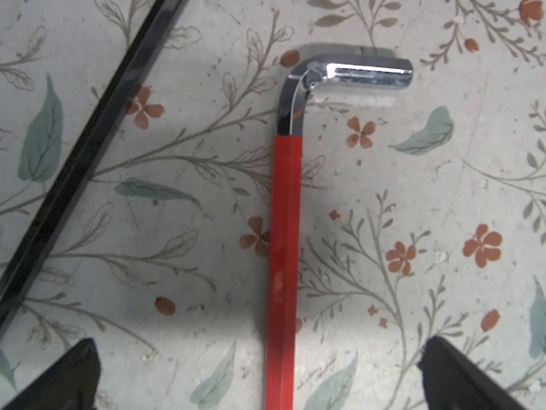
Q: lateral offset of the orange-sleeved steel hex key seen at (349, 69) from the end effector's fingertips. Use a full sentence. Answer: The off-center distance of the orange-sleeved steel hex key seen at (349, 69) from the gripper centerline is 34 millimetres to the right.
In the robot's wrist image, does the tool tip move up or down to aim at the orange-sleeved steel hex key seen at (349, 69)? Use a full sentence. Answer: Aiming the end effector at the orange-sleeved steel hex key seen at (349, 69) requires, in the camera image, a move up.
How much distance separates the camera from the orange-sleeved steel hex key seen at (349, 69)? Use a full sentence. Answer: The estimated depth of the orange-sleeved steel hex key seen at (349, 69) from the camera is 119 millimetres.
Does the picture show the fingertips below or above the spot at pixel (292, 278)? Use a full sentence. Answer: In the picture, the fingertips are below the spot at pixel (292, 278).
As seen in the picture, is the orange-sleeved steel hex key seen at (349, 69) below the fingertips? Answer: No.
